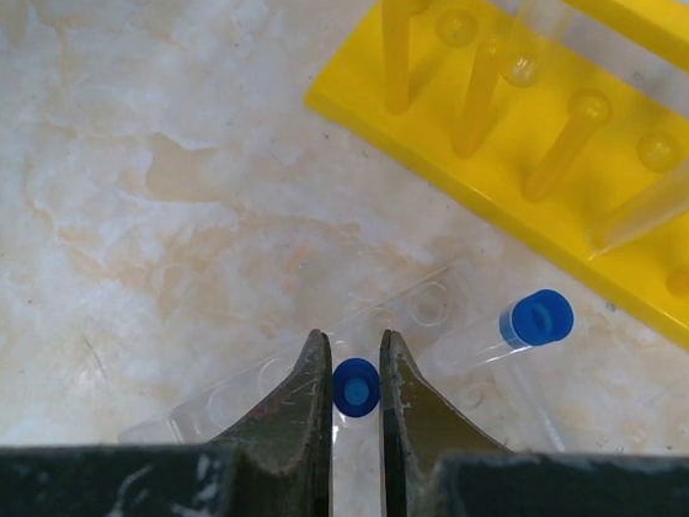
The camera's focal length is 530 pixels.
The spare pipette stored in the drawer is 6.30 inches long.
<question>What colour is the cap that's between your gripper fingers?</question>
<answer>The cap between my fingers is blue.</answer>
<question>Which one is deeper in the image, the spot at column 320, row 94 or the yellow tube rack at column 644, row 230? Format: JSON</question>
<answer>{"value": "spot at column 320, row 94"}</answer>
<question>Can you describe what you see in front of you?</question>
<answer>I'm looking down at a pale, marbled surface with brownish patches. A yellow rack with pegs is at the top right, and a clear plastic rack is lower down. My dark gripper fingers are on either side of a capped tube, and another capped tube leans to the right of them.</answer>
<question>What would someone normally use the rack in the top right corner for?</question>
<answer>Holding test tubes upright</answer>
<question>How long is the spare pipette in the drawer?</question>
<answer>6.30 inches</answer>
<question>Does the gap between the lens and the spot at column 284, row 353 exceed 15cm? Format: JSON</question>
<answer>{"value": true}</answer>
